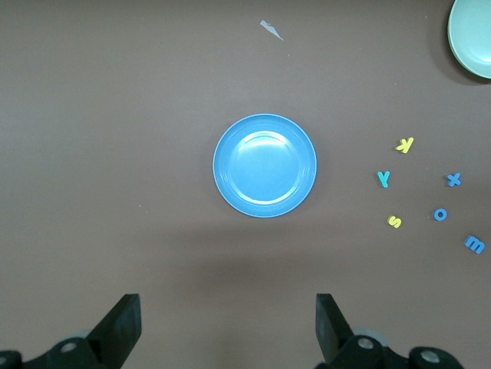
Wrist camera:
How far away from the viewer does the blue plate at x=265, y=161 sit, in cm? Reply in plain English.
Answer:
It's roughly 58.2 centimeters from the lens.
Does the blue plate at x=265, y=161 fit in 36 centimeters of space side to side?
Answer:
yes
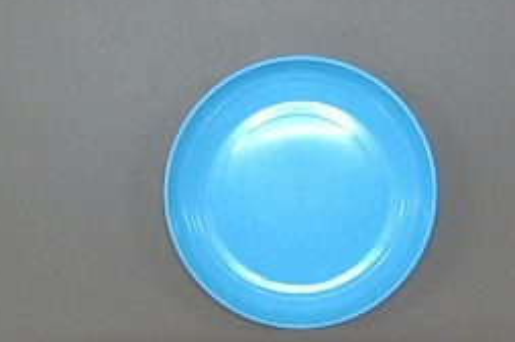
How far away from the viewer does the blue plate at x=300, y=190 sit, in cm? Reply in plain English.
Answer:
It's roughly 58.9 centimeters from the lens.
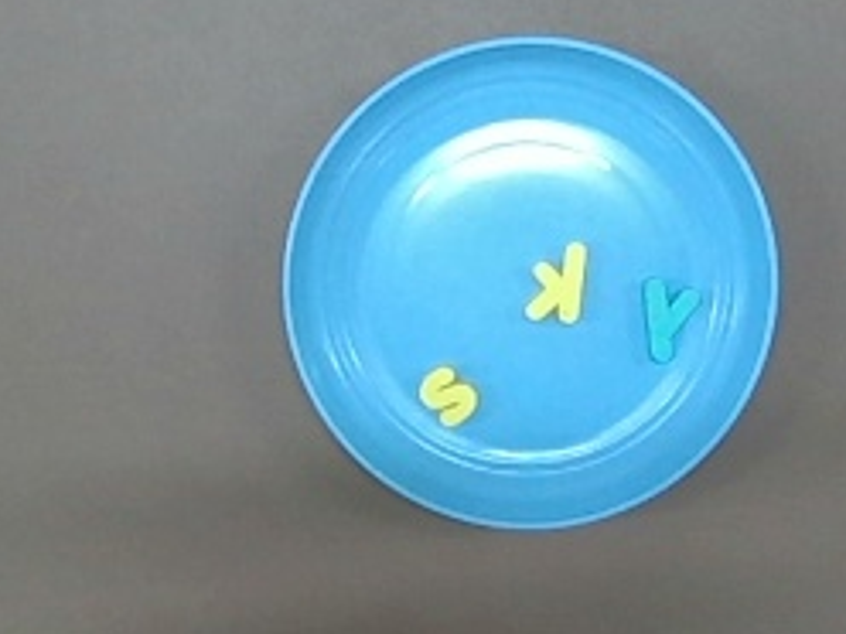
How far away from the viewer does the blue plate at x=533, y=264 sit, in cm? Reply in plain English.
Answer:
It's roughly 54.4 centimeters from the lens.
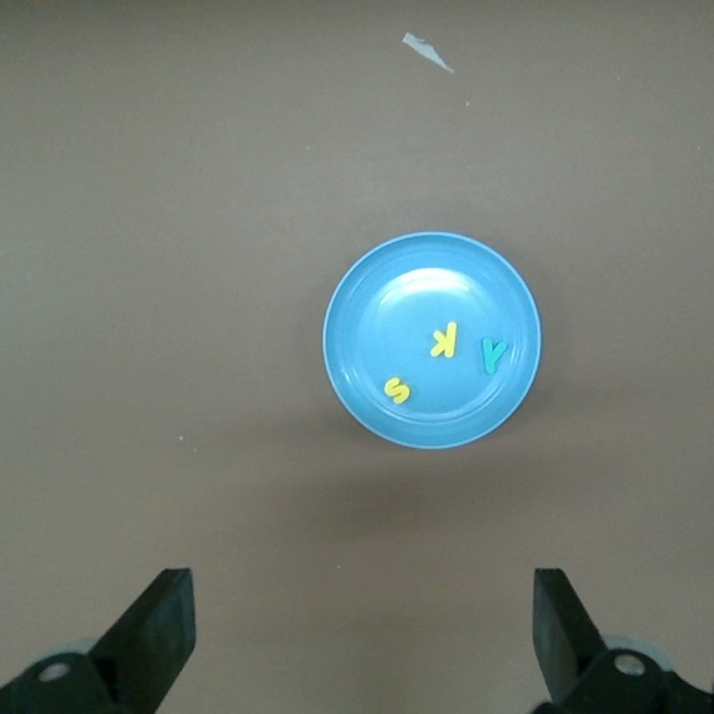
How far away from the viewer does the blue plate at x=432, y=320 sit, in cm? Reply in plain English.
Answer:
It's roughly 53.7 centimeters from the lens.
